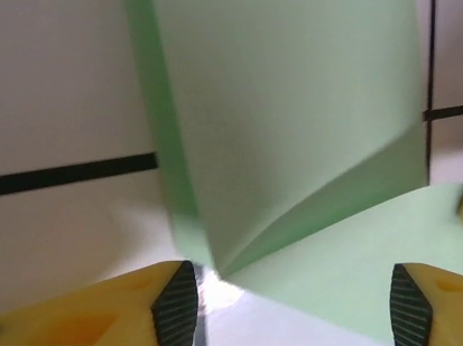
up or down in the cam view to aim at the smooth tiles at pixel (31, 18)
Up
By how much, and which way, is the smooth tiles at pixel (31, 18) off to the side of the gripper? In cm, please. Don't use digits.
Left: five centimetres
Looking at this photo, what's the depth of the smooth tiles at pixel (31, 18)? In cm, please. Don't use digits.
Eight centimetres
